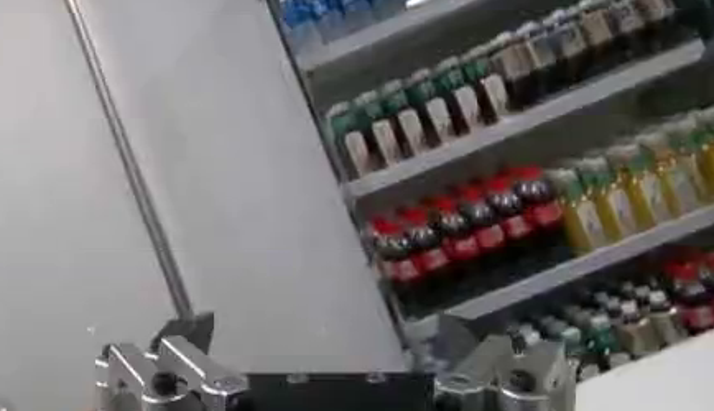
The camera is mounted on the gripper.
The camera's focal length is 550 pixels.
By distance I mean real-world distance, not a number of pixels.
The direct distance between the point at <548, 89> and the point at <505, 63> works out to 13 cm.
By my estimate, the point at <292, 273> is 185 cm from the camera.
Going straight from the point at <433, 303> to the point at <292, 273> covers 67 cm.
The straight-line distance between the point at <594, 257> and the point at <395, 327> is 48 cm.
